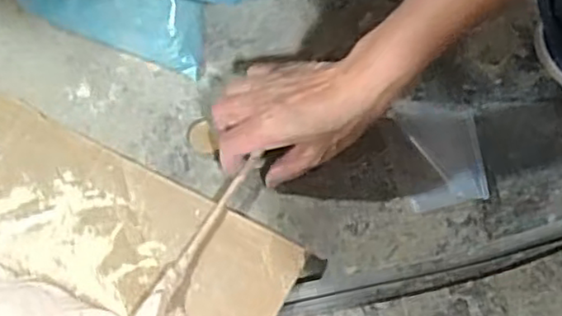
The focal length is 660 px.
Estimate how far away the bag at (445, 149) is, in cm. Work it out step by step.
Endpoints: (424, 101), (447, 208)
Physical size: about 9.2 cm
Size in the image = sqrt((447 - 424)^2 + (208 - 101)^2) = 109 px
Distance = focal length * physical size / size in the image = 660 * 9.2 / 109 = 55.7 cm
